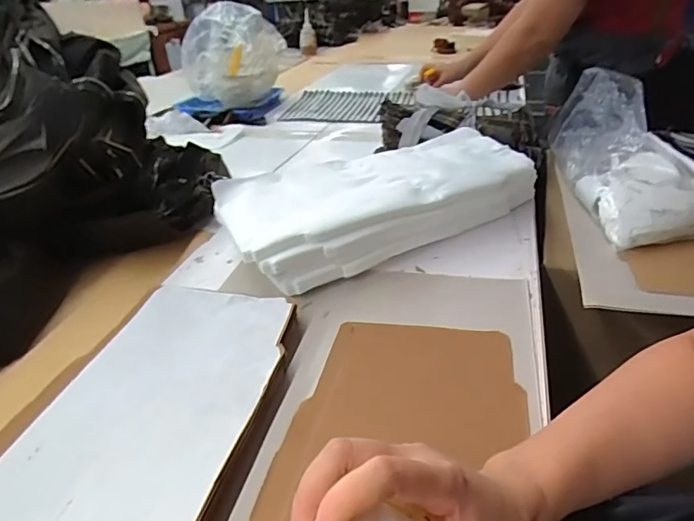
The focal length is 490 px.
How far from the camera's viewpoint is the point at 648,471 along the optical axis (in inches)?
12.68

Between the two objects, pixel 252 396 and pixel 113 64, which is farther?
pixel 113 64

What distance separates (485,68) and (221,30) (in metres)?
0.623

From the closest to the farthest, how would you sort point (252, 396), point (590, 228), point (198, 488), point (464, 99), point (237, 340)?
point (198, 488) → point (252, 396) → point (237, 340) → point (590, 228) → point (464, 99)

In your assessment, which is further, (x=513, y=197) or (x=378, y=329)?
(x=513, y=197)

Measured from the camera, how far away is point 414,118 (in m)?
0.893

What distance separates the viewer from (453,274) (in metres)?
0.591

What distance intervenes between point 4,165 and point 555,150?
876 millimetres

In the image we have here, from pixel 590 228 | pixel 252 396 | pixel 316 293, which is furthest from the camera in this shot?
pixel 590 228

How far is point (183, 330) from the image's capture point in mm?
498

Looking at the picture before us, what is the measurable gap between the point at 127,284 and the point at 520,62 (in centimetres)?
83.4

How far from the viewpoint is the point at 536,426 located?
0.409 meters

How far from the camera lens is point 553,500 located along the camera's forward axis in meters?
0.282

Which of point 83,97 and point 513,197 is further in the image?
point 513,197

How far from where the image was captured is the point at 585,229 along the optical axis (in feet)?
2.192

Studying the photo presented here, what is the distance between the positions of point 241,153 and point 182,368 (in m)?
0.769

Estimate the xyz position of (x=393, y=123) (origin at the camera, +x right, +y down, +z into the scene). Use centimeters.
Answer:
(8.5, -25.0, 90.7)

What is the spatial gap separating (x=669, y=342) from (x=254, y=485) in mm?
344

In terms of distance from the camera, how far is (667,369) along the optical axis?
34.8cm

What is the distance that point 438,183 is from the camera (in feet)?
2.078

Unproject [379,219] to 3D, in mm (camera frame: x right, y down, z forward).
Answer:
(38, -48, 582)

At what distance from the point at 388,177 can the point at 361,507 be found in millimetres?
491

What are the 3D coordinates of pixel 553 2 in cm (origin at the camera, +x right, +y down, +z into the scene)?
(39.0, -48.6, 92.7)
